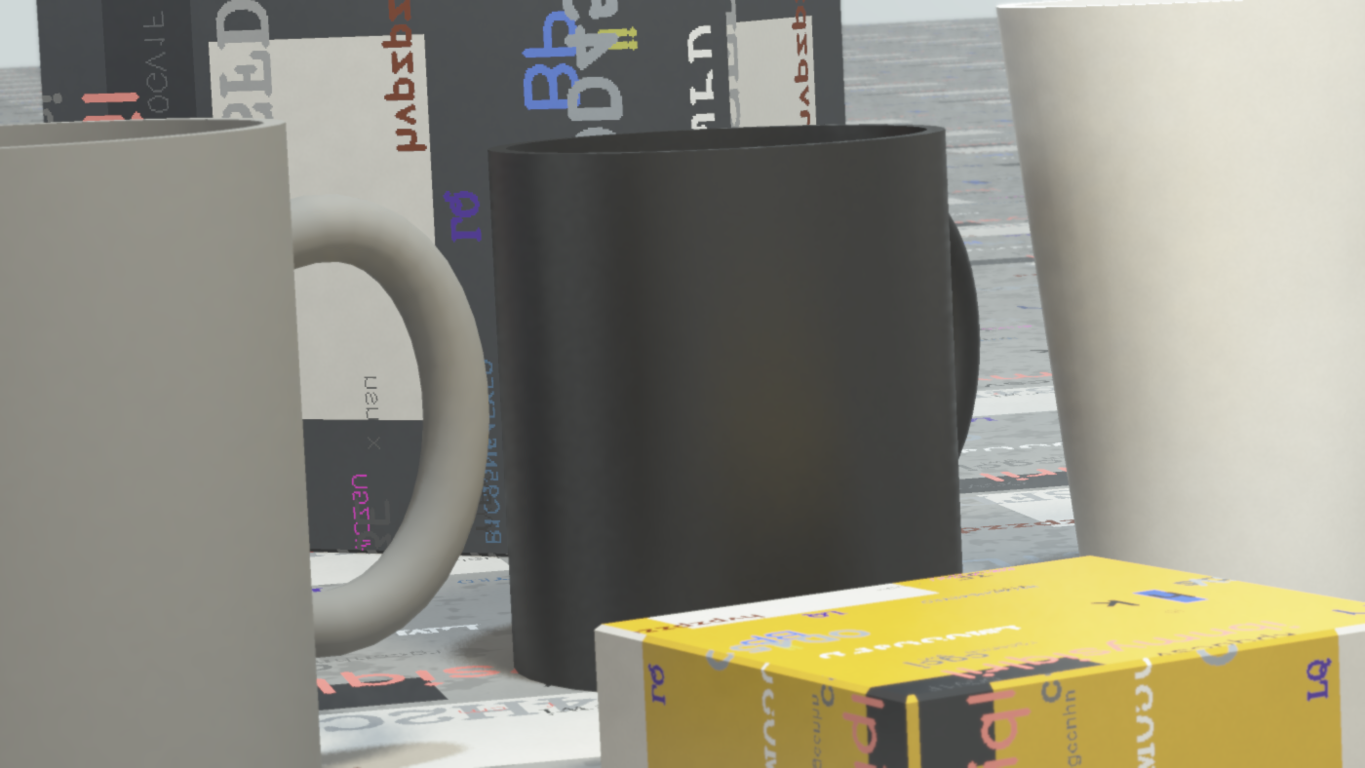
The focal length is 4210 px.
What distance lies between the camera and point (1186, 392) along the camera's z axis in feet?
2.337

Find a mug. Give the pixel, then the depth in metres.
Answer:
(193, 444), 0.559 metres

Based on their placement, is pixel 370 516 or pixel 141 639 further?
pixel 370 516

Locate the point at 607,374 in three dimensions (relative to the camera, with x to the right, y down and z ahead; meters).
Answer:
(-0.012, -0.001, 0.673)

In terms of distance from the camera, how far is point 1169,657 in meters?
0.562

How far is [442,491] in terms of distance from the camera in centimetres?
62.4

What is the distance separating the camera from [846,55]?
410.3 centimetres

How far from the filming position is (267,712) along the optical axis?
57.2 centimetres

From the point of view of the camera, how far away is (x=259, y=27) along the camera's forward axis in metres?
0.847

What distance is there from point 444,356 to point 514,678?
0.092 m

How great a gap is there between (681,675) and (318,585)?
0.233 meters

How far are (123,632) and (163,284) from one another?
4.6 cm

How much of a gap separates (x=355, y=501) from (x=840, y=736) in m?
0.308

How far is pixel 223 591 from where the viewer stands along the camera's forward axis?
1.850 ft

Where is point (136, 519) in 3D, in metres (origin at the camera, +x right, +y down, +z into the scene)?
(-0.072, 0.018, 0.554)

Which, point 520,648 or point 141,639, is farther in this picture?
point 520,648

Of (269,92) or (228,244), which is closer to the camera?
(228,244)

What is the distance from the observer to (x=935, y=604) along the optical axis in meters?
0.613
